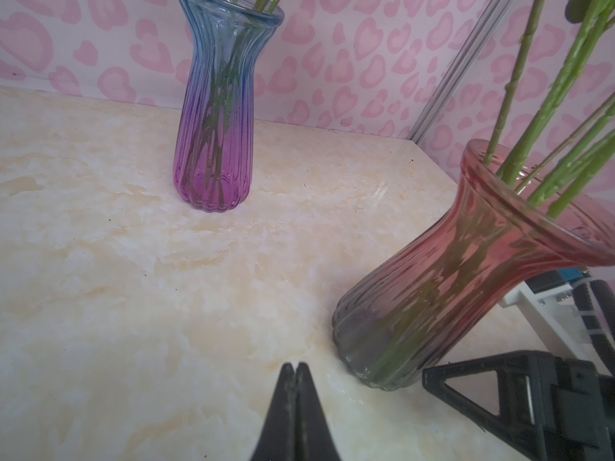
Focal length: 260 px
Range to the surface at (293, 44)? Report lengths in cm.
53.0 centimetres
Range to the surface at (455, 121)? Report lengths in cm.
75.4 centimetres
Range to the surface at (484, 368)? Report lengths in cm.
22.2 centimetres
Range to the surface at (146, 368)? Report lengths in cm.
21.2 centimetres
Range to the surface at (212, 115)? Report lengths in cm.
27.0 centimetres
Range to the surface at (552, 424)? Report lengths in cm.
18.0 centimetres
